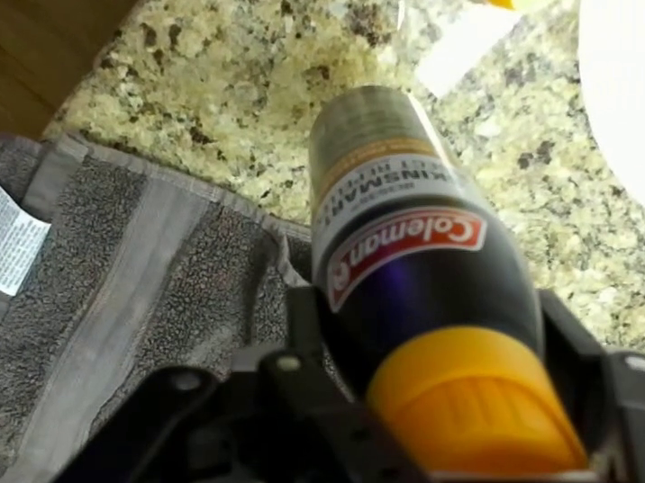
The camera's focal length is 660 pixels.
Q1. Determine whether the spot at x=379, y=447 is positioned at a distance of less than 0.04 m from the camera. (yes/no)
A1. no

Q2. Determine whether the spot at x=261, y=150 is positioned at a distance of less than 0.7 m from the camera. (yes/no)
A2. yes

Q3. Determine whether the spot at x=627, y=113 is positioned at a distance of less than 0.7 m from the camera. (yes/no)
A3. yes

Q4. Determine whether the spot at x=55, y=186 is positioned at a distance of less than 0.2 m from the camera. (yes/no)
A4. no

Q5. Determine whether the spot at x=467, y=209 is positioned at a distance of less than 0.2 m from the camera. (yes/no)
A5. yes

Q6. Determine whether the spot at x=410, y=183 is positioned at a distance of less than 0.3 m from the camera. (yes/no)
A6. yes

